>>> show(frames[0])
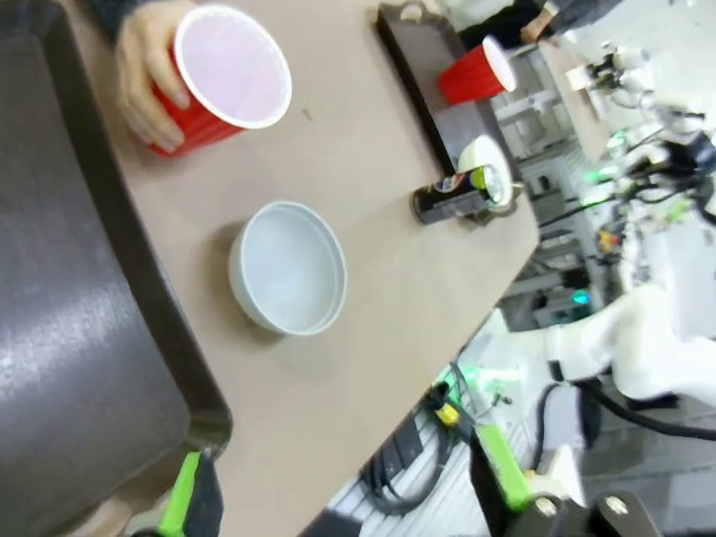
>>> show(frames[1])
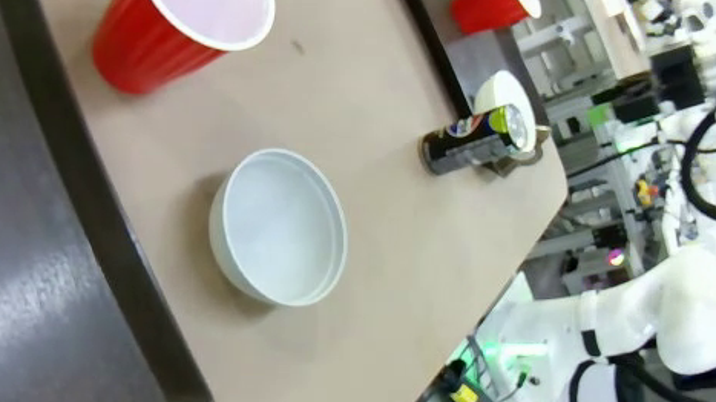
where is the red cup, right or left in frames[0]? Right
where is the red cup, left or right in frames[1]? Left
